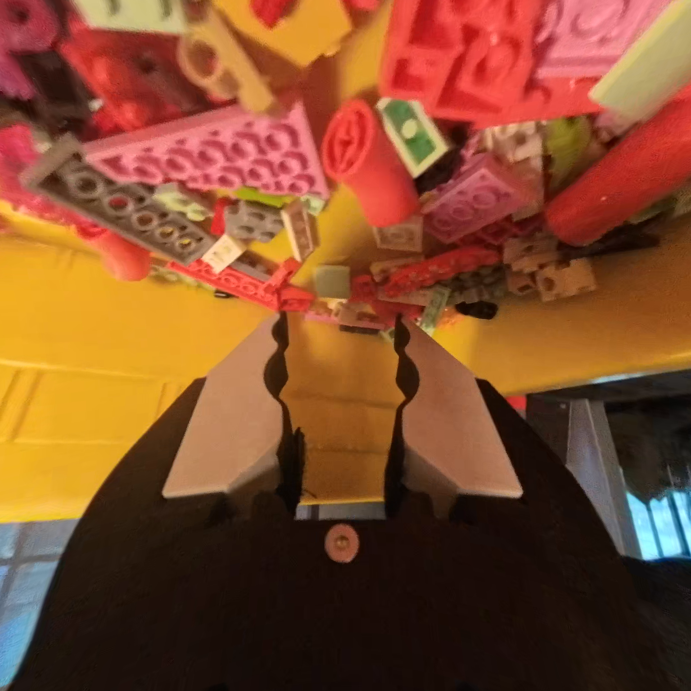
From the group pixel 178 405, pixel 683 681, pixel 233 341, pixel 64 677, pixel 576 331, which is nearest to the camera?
pixel 64 677

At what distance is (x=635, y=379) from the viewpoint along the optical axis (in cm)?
207.4

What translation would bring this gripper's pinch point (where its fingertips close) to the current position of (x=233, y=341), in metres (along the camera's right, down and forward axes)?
(-0.054, 0.013, -0.014)

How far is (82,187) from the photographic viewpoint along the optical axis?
7.3cm

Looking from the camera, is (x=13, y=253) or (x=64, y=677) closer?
(x=64, y=677)

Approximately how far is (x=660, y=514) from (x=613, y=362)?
544.4 centimetres

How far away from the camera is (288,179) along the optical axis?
0.08m

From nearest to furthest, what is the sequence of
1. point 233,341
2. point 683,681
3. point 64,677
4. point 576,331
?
1. point 64,677
2. point 576,331
3. point 233,341
4. point 683,681

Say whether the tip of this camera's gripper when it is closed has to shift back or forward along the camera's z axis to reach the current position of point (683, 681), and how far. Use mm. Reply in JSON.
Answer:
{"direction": "forward", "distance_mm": 24}

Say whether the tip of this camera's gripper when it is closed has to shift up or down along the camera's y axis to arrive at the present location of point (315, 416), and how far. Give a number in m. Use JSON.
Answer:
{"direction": "down", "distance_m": 0.051}

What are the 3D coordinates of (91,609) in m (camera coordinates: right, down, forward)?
(-0.040, 0.042, 0.046)

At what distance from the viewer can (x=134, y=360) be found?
0.12m

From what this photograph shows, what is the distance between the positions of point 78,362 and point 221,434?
0.08 meters

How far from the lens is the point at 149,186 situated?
80mm

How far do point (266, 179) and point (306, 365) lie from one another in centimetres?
9.2

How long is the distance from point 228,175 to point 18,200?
0.06 m

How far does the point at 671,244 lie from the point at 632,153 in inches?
1.73

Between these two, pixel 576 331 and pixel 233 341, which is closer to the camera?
pixel 576 331

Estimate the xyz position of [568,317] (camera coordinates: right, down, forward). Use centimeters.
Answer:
(8.2, -1.0, 10.7)

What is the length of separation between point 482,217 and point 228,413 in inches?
3.55

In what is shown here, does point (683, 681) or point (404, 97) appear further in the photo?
point (683, 681)

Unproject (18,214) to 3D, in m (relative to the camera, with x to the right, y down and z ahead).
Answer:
(-0.114, -0.046, 0.101)

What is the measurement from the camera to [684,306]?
0.264 ft

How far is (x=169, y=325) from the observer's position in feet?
0.42

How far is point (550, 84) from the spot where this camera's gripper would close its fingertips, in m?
0.11

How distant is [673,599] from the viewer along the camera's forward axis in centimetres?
20.4

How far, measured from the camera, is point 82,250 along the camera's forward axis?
12.0cm
